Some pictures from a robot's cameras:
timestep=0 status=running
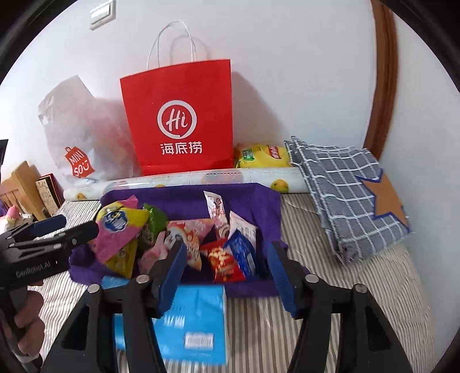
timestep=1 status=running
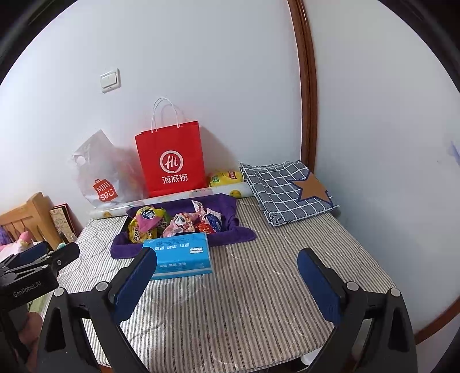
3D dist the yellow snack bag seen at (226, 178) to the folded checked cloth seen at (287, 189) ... 0.245 m
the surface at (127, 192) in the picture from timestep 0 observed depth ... 0.344 m
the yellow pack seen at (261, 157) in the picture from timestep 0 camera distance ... 0.414 m
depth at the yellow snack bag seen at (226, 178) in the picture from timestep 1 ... 0.699 m
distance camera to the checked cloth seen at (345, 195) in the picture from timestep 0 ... 0.309 m
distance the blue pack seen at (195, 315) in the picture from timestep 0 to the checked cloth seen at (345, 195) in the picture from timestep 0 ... 0.345 m
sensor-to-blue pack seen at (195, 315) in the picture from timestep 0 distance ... 0.143 m
